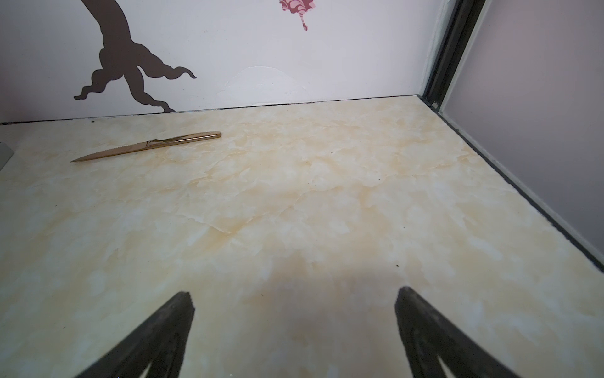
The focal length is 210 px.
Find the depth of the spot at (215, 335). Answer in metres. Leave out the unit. 0.156
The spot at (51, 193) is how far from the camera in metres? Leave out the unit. 0.273
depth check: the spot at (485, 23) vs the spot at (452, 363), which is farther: spot at (485, 23)
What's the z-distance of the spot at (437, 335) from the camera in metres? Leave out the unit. 0.070
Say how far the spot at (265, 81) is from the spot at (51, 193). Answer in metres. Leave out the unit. 0.365
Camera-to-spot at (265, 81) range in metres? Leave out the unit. 0.436
